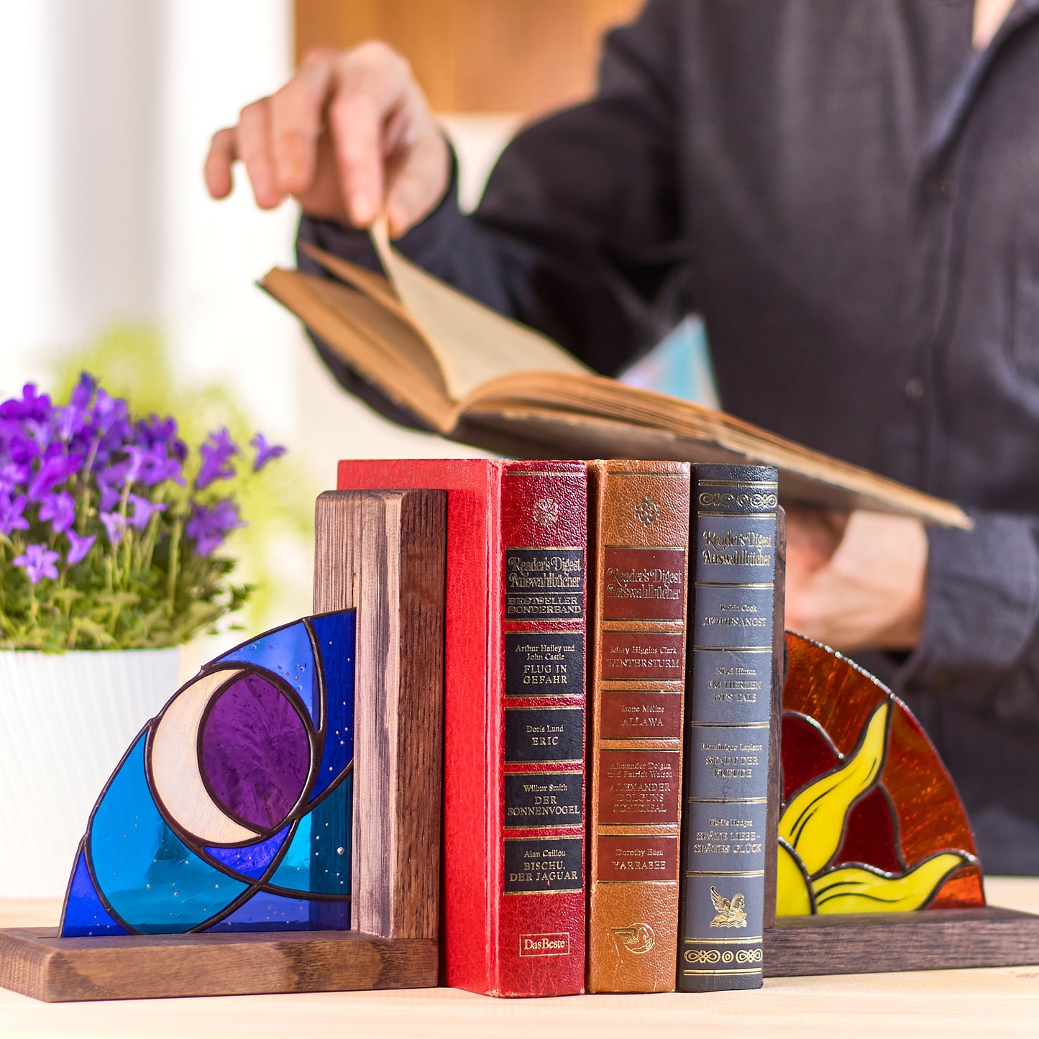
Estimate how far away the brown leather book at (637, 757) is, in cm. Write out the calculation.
Endpoints: (640, 462), (637, 991)
True size ≈ 19.5 cm
Size in pixels = √((640 − 637)² + (991 − 462)²) = 529 px
Focal length ≈ 4150 px
Depth = focal length × true size ÷ size in pixels = 4150 × 19.5 ÷ 529 = 153.0 cm
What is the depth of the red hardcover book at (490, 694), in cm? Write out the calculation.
Endpoints: (466, 458), (466, 991)
True size ≈ 19.5 cm
Size in pixels = 991 − 458 = 533 px
Depth = focal length × true size ÷ size in pixels = 4150 × 19.5 ÷ 533 = 151.8 cm
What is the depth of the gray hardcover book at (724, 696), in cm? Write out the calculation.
Endpoints: (741, 467), (724, 988)
True size ≈ 19.4 cm
Size in pixels = √((741 − 724)² + (988 − 467)²) = 521 px
Depth = focal length × true size ÷ size in pixels = 4150 × 19.4 ÷ 521 = 154.5 cm
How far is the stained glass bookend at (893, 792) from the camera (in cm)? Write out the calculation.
Endpoints: (800, 635), (800, 915)
True size ≈ 10.8 cm
Size in pixels = 915 − 635 = 280 px
Depth = focal length × true size ÷ size in pixels = 4150 × 10.8 ÷ 280 = 160.1 cm
